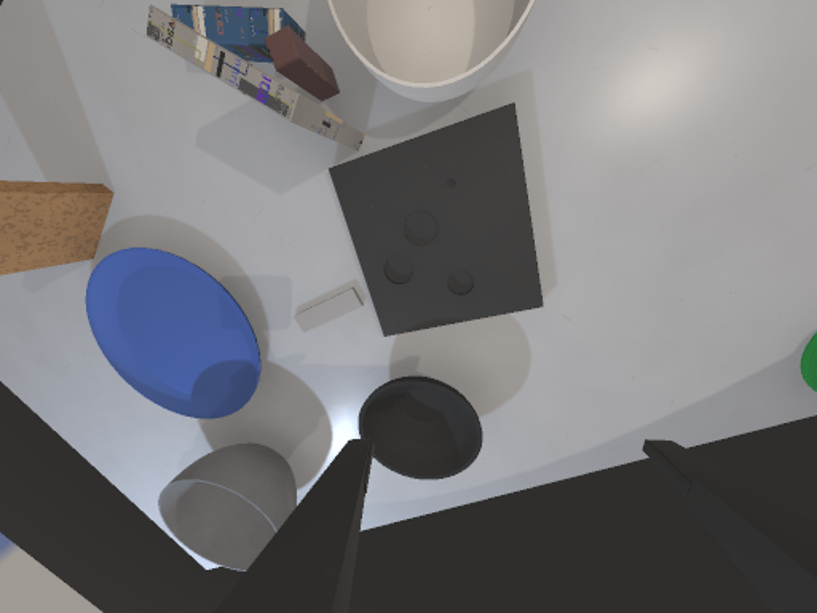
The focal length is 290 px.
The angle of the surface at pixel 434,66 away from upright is 90°.
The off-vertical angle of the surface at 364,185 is 90°.
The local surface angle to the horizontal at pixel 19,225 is 90°.
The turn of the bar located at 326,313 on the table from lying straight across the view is 27°.
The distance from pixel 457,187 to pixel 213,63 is 6 inches.
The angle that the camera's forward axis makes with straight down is 23°.
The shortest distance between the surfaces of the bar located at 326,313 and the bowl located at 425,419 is 3 inches.
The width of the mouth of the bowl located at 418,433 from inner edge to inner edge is 4 inches.
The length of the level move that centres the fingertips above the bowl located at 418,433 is 5 inches.
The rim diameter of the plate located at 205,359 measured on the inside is 8 inches.
